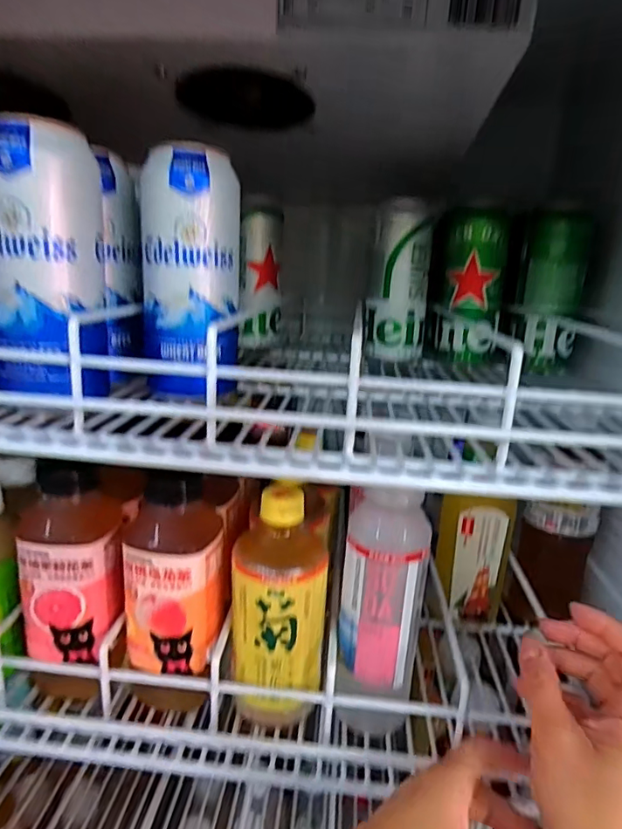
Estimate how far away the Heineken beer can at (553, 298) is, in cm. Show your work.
Endpoints: (565, 202), (535, 373)
Actual size ~ 18.3 cm
Size in the image = sqrt((565 - 535)**2 + (373 - 202)**2) = 174 px
Focal length ~ 510 px
Distance from the camera = focal length * actual size / size in the image = 510 * 18.3 / 174 = 53.6 cm
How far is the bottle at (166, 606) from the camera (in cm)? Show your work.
Endpoints: (172, 471), (172, 710)
Actual size ~ 17.5 cm
Size in the image = 710 - 471 = 239 px
Distance from the camera = focal length * actual size / size in the image = 510 * 17.5 / 239 = 37.3 cm
